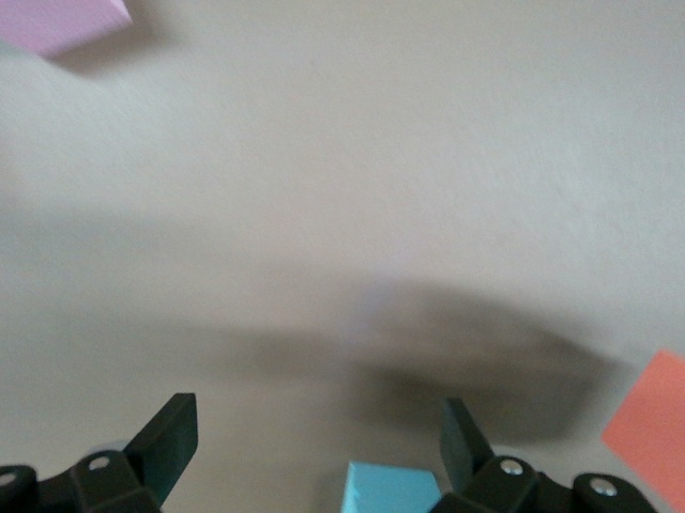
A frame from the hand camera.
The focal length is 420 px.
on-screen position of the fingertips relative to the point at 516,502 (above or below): Above.
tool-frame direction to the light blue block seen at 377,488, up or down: Down.
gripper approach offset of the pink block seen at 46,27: 0.077 m.
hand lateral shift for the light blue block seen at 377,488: 0.030 m right.
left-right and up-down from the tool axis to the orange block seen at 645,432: 0.182 m right, 0.042 m down.
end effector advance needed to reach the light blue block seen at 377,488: 0.088 m.
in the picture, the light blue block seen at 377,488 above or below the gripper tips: Below.
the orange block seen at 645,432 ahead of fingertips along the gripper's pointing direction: 0.068 m.
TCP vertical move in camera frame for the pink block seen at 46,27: Up.
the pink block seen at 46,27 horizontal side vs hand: Left.
